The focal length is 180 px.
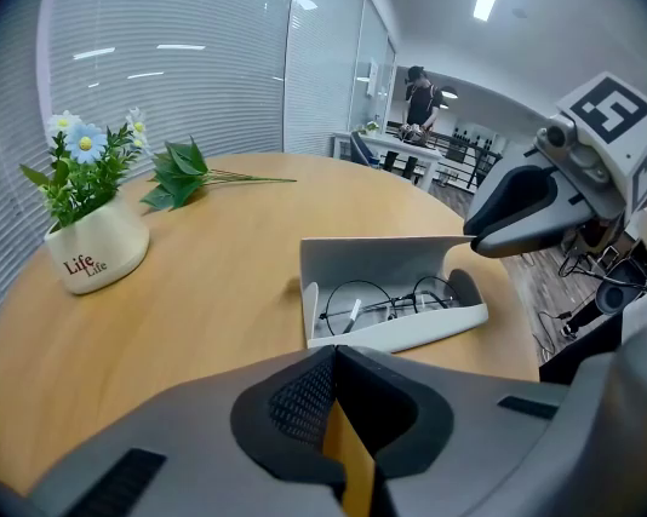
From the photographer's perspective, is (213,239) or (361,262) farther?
(213,239)

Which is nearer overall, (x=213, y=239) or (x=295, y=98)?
(x=213, y=239)

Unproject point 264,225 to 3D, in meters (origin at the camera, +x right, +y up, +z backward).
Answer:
(-0.080, 0.045, -0.241)

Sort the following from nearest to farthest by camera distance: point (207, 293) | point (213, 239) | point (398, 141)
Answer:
point (207, 293) → point (213, 239) → point (398, 141)

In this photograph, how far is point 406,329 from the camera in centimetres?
12.2

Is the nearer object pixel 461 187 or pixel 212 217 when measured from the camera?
pixel 212 217

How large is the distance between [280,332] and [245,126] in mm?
1060

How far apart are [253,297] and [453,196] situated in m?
3.886

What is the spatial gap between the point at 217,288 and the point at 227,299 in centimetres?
1.8

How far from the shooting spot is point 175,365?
101 mm

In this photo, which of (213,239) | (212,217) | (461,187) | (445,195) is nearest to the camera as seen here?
(213,239)

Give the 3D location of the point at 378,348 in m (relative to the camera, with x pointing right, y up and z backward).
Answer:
(0.038, -0.062, -0.115)

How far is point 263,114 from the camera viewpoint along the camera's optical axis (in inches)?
33.35

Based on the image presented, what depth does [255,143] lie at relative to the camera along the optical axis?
89.3cm

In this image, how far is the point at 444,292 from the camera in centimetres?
16.5

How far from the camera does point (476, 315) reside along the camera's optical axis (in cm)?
13.5

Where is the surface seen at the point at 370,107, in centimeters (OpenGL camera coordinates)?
(65.0, 220.2, -213.5)

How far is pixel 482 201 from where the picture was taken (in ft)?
0.437

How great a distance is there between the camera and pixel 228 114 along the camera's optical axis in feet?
2.217

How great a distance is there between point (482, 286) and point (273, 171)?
1.627 feet

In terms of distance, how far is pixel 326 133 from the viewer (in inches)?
59.11

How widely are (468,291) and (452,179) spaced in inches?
180.27

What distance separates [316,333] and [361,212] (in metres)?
0.224
